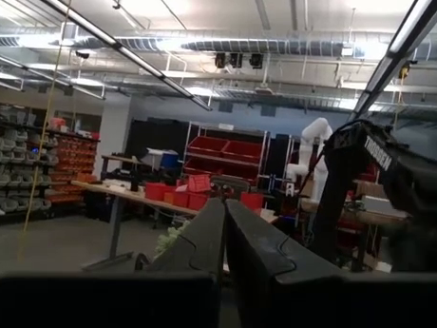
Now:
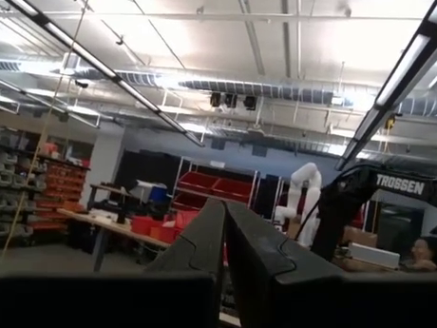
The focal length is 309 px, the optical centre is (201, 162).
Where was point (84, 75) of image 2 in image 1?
[84, 45]
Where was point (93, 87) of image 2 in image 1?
[95, 57]
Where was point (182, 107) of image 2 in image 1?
[187, 71]
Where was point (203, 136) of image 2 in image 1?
[210, 99]
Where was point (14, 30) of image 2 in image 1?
[7, 2]
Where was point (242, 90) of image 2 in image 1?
[247, 48]
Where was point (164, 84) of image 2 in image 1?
[167, 47]
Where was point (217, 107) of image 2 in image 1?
[222, 69]
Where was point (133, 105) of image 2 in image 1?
[137, 72]
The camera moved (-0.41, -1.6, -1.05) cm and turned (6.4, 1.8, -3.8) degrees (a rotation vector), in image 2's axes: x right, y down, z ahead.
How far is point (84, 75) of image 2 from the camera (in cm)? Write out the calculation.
Match in image 1: (84, 45)
Lens distortion: small
Corrected for the turn = (84, 45) rotated by (-6.4, -1.8, 3.8) degrees = (84, 74)
Shift in y = 74 − 75 = -1 px, too small to triangulate
Estimated depth ≈ 432.8 cm
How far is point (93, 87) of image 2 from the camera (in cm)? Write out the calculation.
Match in image 1: (95, 57)
Lens distortion: small
Corrected for the turn = (95, 57) rotated by (-6.4, -1.8, 3.8) degrees = (94, 86)
Shift in x = 94 − 93 = 1 px, too small to triangulate
Estimated depth ≈ 516.7 cm
